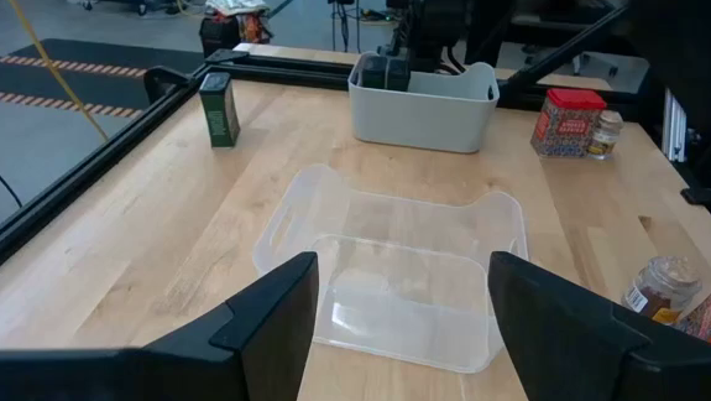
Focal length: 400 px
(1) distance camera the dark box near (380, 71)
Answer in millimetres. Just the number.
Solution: 539
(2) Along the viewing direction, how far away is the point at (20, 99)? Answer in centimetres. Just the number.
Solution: 245.0
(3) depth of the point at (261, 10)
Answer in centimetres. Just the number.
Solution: 269.8
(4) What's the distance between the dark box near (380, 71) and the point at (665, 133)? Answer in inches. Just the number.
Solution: 16.8
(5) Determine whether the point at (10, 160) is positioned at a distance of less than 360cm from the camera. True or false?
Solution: true
